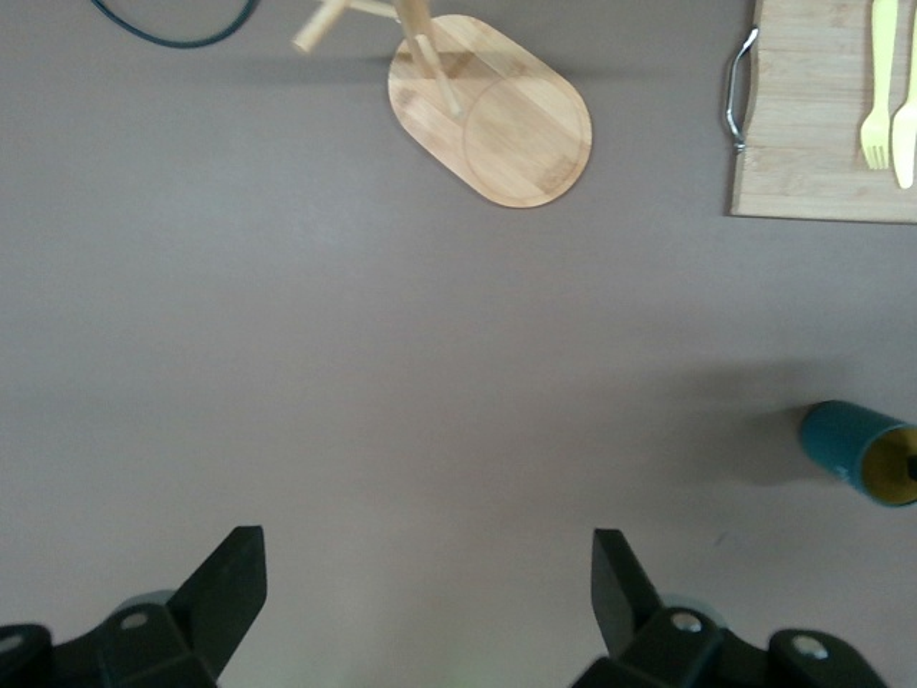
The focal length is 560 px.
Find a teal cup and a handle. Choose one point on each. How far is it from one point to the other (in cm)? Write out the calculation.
Teal cup: at (864, 445), depth ≈ 51.6 cm
Handle: at (752, 35), depth ≈ 53.4 cm
Gap across the image ≈ 40.6 cm
Depth gap = 53.4 - 51.6 = 1.8 cm
Distance = √(gap across the image² + depth gap²) = √(40.6² + 1.8²) = 40.6 cm
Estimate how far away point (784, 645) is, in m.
0.10
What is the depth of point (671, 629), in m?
0.10
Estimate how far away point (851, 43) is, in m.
0.53
